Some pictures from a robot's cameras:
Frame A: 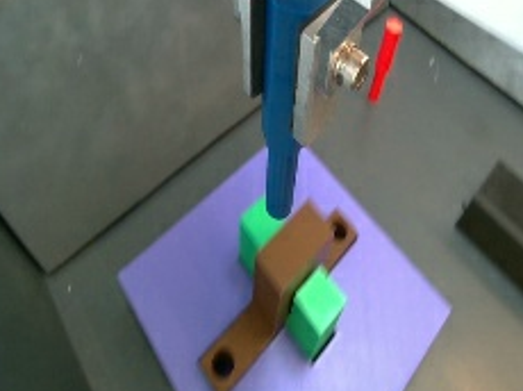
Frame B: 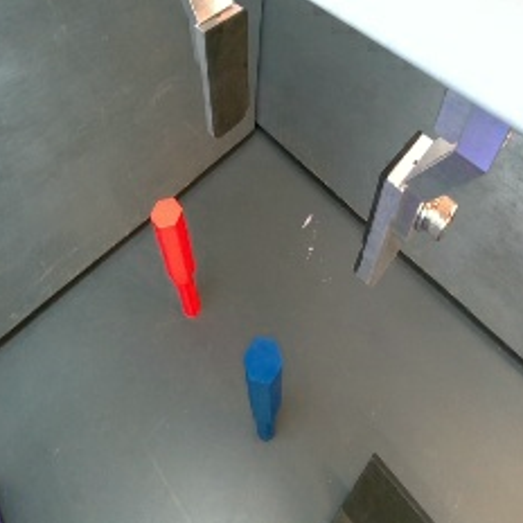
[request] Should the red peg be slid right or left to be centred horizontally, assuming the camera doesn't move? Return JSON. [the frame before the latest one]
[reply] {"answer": "left"}
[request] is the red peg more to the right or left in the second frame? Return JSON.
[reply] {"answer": "left"}
